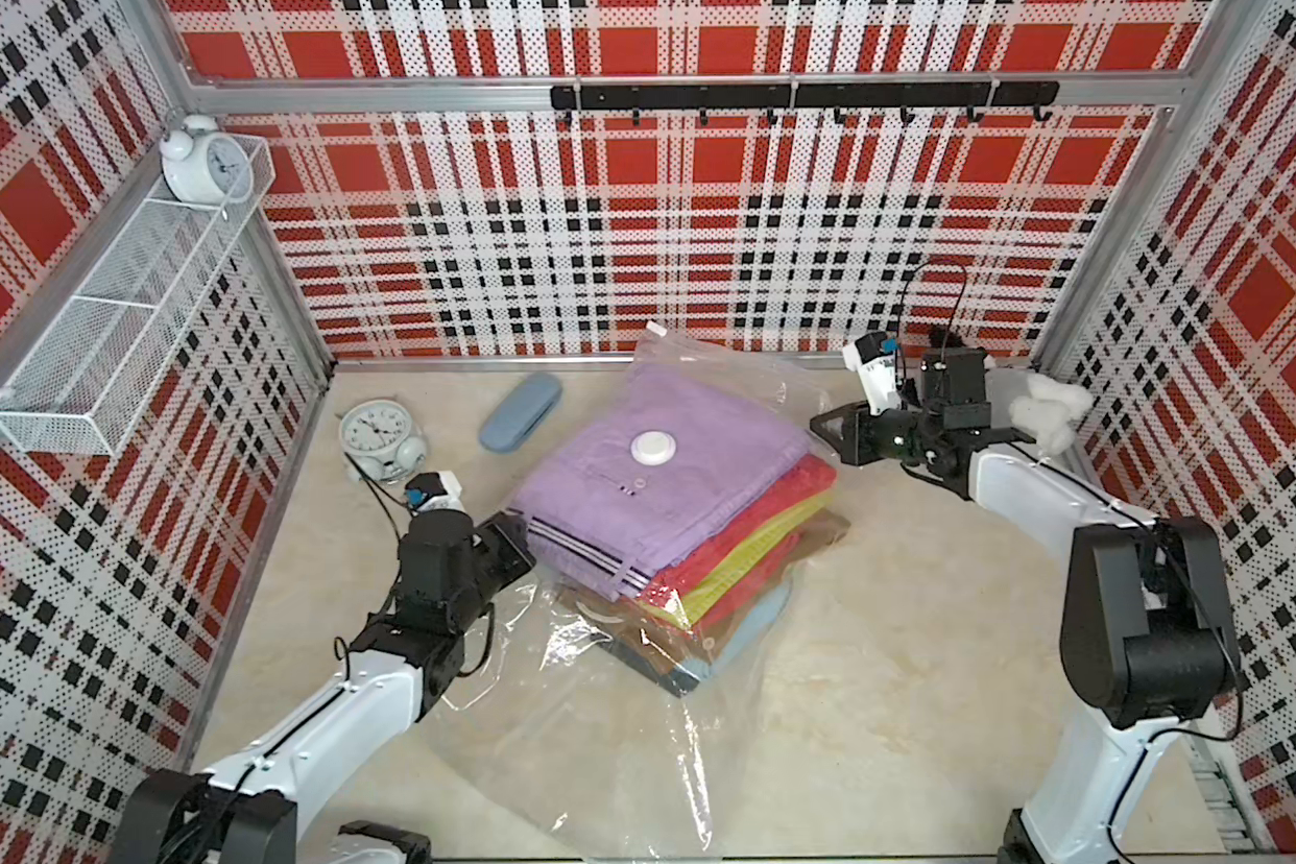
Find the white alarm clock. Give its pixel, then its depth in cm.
(209, 166), 81.7 cm
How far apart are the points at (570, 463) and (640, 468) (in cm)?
8.4
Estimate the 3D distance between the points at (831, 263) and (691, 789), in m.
0.772
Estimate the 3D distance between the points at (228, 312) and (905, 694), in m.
0.997
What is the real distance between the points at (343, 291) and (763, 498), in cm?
73.1
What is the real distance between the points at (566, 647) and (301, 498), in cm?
49.6
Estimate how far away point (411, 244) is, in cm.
111.5
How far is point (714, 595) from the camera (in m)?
0.842
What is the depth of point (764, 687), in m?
0.899
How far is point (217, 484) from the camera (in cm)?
99.8
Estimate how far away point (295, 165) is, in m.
1.007
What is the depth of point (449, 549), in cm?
66.8
